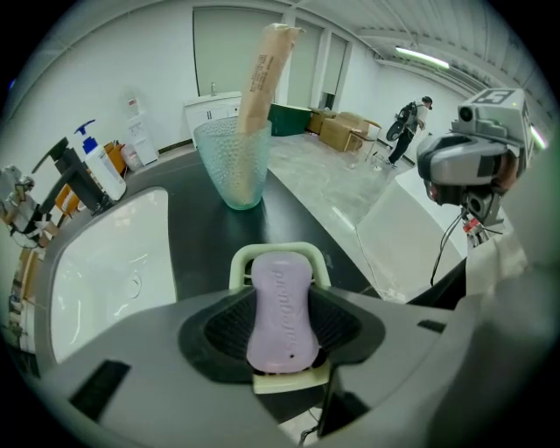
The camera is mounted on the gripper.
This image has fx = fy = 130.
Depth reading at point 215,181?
The camera sees point 215,181 at a depth of 12.8 cm.

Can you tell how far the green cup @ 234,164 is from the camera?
The camera is separated from the green cup @ 234,164 by 10.9 cm.

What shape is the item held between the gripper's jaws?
It is a long rounded bar that narrows slightly at the middle.

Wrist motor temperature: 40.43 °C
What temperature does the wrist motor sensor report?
40.43 °C

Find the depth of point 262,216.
Point 262,216 appears at a camera distance of 16.5 cm.

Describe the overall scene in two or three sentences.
A gripper is over a dark countertop, with a lavender bar of soap between its jaws and a pale green dish beneath it. A white basin, a pump bottle and a textured translucent container holding a tall paper package are nearby. Behind them is a bright room with cardboard boxes, other robotic equipment on the right and a person in dark clothes in the distance.

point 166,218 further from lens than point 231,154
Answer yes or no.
Yes

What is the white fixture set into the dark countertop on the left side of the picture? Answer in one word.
Sink

